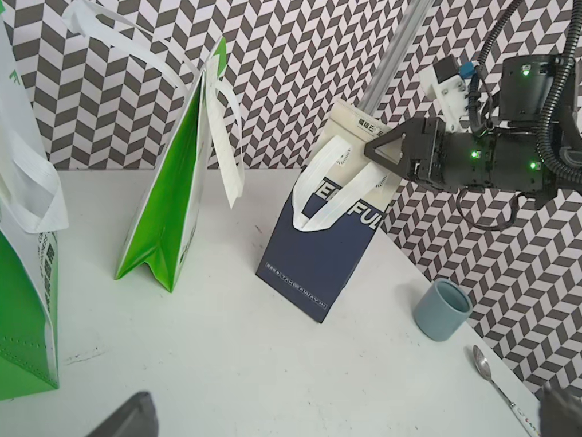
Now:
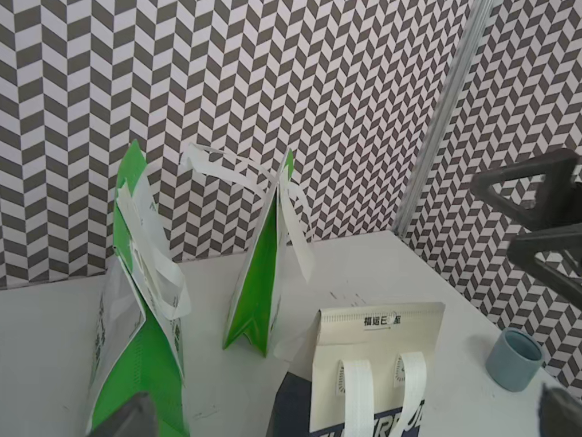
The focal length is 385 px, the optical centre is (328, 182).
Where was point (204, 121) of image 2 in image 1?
out of view
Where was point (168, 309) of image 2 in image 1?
[27, 219]
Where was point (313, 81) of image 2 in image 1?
out of view
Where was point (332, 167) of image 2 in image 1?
[270, 85]
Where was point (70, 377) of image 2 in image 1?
out of view
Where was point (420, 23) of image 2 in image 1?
out of view
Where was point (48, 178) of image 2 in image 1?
out of view
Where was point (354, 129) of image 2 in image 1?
[302, 45]
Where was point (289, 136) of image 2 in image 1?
[224, 36]
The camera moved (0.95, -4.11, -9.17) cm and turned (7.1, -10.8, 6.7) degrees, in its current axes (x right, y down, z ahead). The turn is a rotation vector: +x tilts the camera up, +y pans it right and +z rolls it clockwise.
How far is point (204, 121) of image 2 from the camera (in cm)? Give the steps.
Same point in image 1: out of view, so can't triangulate
Estimated depth ≈ 61.3 cm
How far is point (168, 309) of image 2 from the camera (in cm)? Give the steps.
Same point in image 1: (27, 219)
Lens distortion: small, but non-square pixels can throw off triangulation
Estimated depth ≈ 40.8 cm
